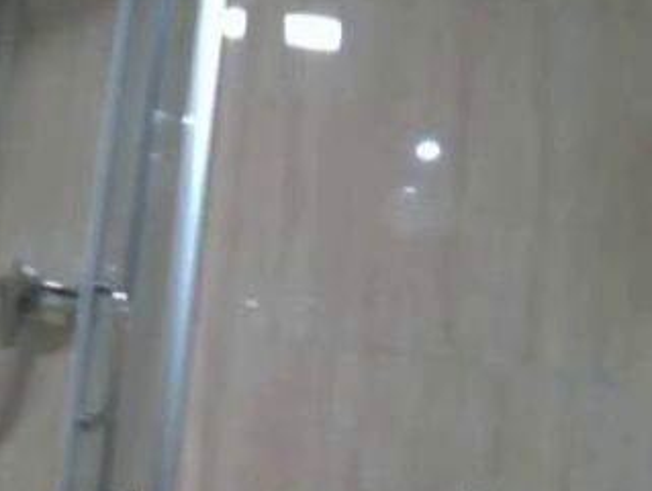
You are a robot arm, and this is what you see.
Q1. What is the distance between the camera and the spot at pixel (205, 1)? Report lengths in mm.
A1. 1423

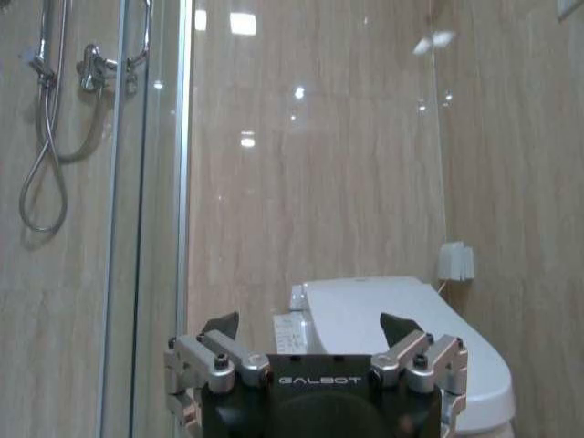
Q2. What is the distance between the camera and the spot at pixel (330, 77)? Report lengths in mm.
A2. 1301

